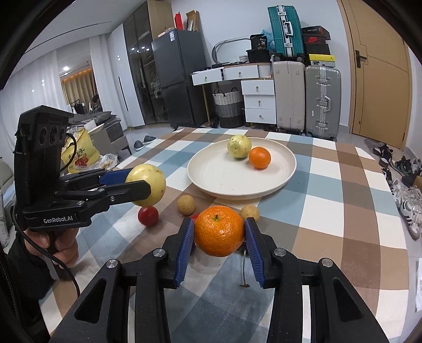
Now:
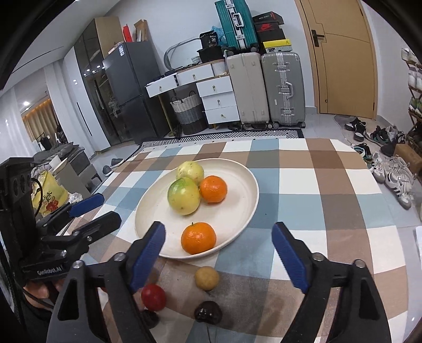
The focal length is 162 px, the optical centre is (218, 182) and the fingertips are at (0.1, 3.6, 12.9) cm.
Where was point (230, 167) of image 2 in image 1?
[273, 147]
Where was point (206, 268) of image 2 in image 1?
[250, 205]
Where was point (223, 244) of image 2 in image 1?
[263, 194]
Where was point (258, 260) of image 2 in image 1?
[291, 211]
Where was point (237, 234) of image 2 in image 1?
[275, 190]
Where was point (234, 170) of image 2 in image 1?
[276, 150]
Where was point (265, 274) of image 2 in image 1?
[295, 222]
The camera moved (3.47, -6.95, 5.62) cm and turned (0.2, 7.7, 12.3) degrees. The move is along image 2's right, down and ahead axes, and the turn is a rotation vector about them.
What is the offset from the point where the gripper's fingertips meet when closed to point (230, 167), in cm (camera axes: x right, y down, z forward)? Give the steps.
Match in image 1: (273, 147)
Lens distortion: too large to triangulate
Depth by eye ≈ 29.9 cm
Right of the camera = (x - centre x) × depth / focal length = (230 - 218) × 29.9 / 162 = 2.2 cm
Down from the camera = (y - centre y) × depth / focal length = (167 - 182) × 29.9 / 162 = -2.8 cm
Offset = (right, down, depth) - fingertips = (2.2, -2.8, 29.9) - (0.1, 3.6, 12.9) = (2.1, -6.4, 17.0) cm
Is that point where the fingertips would close? no
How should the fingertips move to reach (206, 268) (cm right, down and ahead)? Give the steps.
Match in image 1: (250, 205)
Lens distortion: too large to triangulate
Depth by eye ≈ 15.9 cm
Right of the camera ≈ -1.4 cm
Down from the camera ≈ 9.4 cm
Offset = (right, down, depth) - fingertips = (-1.4, 9.4, 15.9) - (0.1, 3.6, 12.9) = (-1.5, 5.8, 3.0) cm
Is that point where the fingertips would close? no
